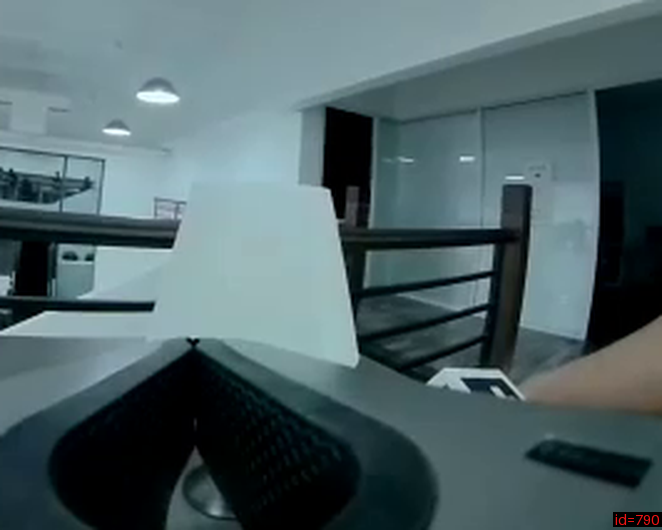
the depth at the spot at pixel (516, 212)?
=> 235 cm.
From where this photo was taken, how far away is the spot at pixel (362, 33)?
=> 295 cm.
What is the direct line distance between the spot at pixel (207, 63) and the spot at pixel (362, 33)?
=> 335 cm.
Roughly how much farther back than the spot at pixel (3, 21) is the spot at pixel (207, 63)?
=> 222 cm.
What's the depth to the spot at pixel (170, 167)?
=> 676 cm.
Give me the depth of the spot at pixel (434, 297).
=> 510 cm.
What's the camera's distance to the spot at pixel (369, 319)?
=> 432 cm.
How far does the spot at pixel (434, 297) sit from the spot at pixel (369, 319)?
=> 119 cm.
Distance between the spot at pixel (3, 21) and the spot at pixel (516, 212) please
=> 602 cm.
